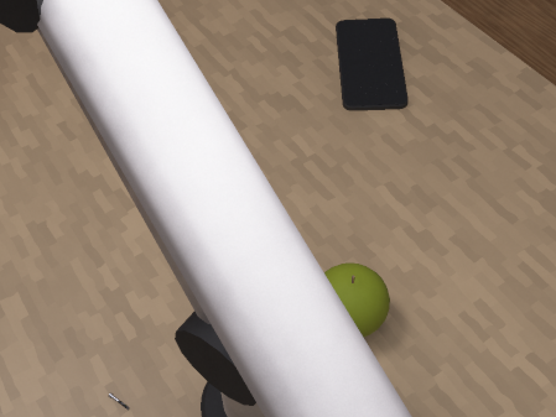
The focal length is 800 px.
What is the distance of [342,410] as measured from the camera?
1.144ft

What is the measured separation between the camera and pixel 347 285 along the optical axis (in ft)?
2.429

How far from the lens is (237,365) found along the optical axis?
36.8 centimetres

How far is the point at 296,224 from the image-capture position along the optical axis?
33.91 inches

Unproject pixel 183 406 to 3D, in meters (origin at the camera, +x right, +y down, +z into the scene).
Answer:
(-0.087, 0.184, 0.741)

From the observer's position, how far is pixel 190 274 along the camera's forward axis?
366 mm

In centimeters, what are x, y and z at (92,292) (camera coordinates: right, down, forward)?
(-19.2, 8.8, 81.4)

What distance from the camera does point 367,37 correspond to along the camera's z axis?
1.020m

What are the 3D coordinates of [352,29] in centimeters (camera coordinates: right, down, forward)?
(9.4, -22.9, 103.1)

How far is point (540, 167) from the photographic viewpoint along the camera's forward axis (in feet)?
2.957

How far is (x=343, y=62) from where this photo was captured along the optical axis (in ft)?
3.264

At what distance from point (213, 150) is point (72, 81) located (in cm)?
8.0

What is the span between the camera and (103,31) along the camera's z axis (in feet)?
1.184
